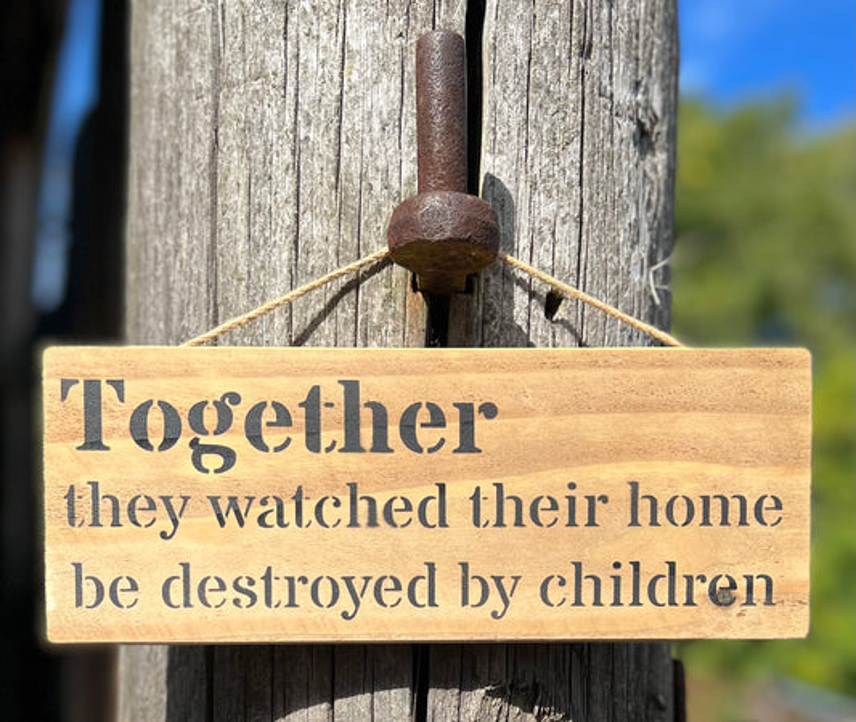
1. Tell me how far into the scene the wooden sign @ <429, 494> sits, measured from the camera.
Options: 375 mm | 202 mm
375 mm
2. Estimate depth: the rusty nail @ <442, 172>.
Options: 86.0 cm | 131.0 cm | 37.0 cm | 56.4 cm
37.0 cm
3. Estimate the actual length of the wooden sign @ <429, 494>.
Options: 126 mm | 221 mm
221 mm
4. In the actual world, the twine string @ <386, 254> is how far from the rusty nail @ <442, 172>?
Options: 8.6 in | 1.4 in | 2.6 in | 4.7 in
1.4 in
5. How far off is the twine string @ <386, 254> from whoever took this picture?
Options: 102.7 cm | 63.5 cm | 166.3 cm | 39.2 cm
39.2 cm
